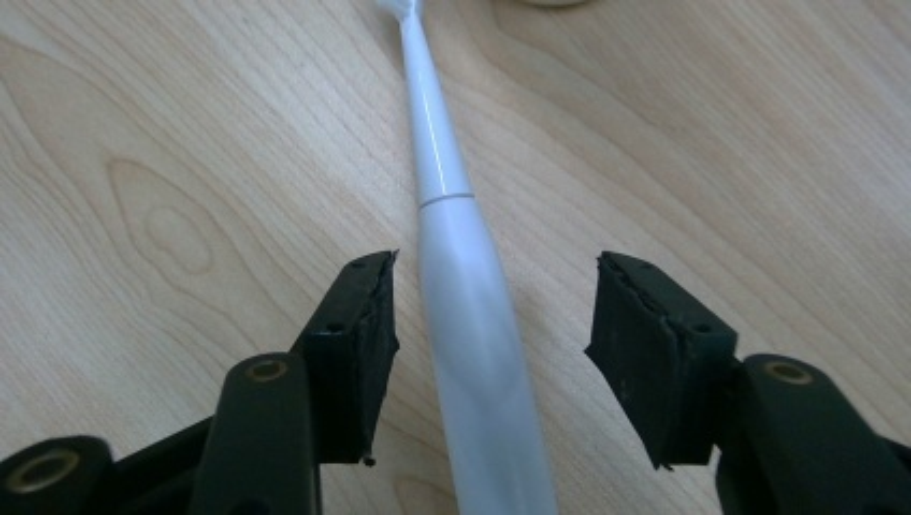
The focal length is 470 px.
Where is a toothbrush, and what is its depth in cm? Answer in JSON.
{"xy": [463, 312], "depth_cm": 9.8}
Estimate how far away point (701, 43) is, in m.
0.16
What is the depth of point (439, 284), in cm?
10.3
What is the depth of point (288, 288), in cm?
13.8
